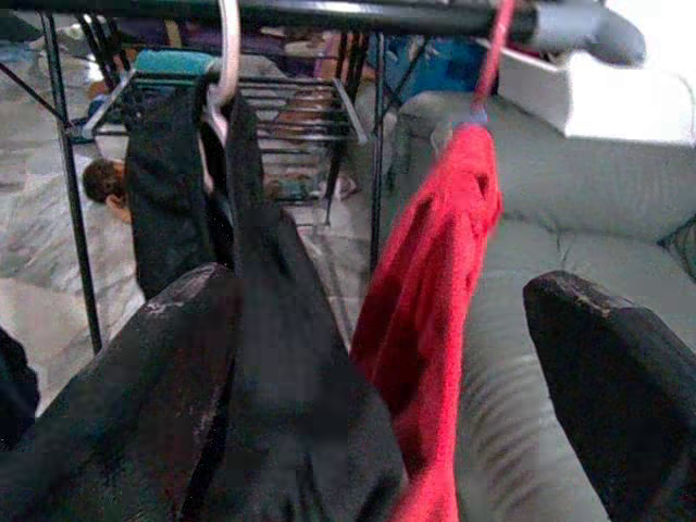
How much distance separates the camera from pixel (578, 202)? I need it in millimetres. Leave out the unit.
844
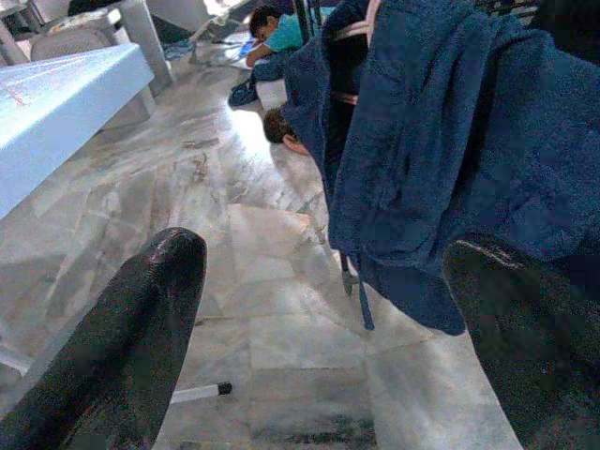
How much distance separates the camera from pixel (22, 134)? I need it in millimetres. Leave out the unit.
339
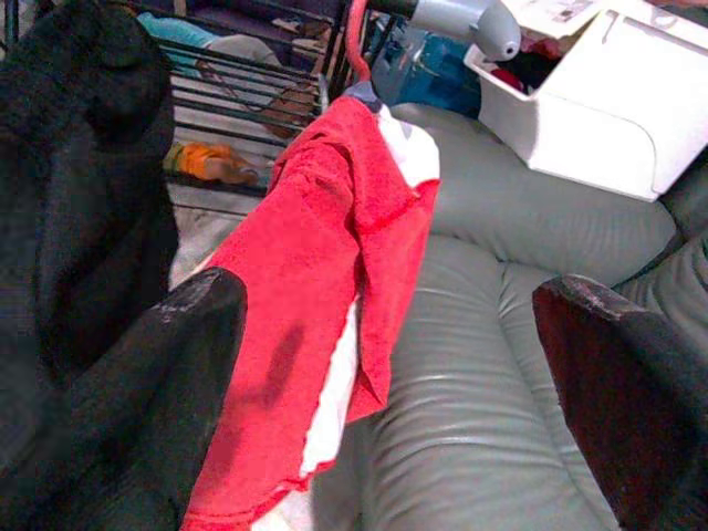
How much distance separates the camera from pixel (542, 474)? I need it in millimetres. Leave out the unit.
520
